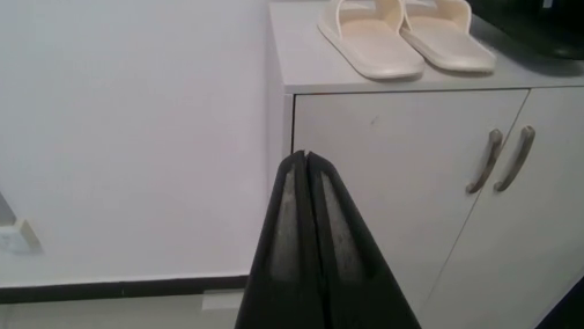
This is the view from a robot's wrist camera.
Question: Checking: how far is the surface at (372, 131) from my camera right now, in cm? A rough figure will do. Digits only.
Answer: 43

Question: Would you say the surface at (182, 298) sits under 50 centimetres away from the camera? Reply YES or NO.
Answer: NO

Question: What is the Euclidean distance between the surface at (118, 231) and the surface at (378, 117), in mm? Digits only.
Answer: 722

